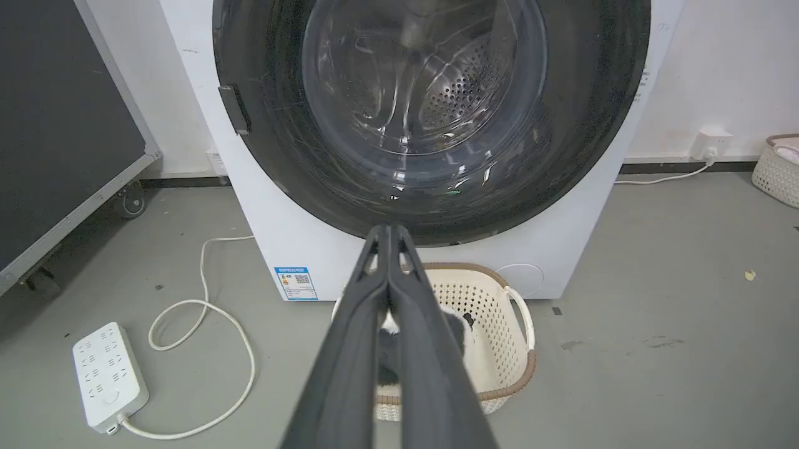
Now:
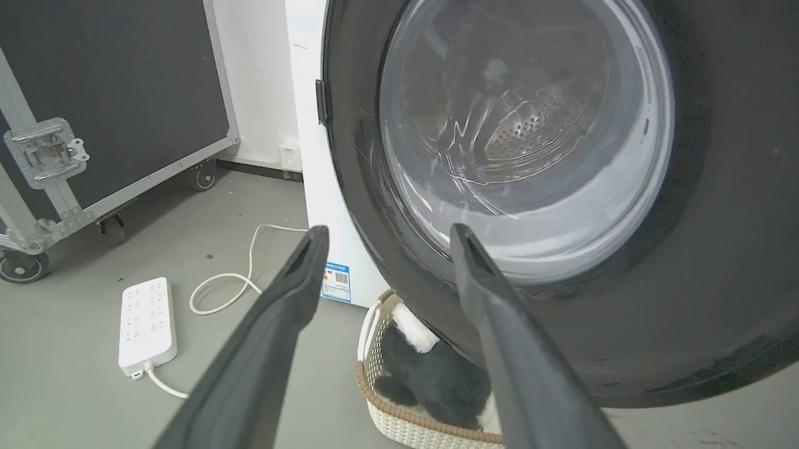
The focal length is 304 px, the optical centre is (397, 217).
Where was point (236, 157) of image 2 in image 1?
[162, 173]
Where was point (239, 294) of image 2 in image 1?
[200, 319]
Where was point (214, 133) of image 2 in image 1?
[128, 155]
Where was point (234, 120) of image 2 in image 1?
[148, 132]
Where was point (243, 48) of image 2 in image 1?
[136, 52]
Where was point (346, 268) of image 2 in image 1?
[304, 269]
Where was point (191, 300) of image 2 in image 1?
[150, 338]
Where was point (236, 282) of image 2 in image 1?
[194, 307]
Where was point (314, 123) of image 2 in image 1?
[229, 131]
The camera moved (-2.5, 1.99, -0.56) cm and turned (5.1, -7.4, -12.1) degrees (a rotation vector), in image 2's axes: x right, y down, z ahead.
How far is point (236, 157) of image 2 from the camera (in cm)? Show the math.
Same point in image 1: (162, 173)
Lens distortion: small
Without the rotation = (162, 173) rotated by (-5.1, 7.4, 12.1) degrees = (232, 163)
Parallax in y = 163 - 157 = 6 px, too small to triangulate
Estimated depth: about 125.6 cm
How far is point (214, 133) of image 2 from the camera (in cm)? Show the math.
Same point in image 1: (128, 155)
Lens distortion: too large to triangulate
Estimated depth: about 108.6 cm
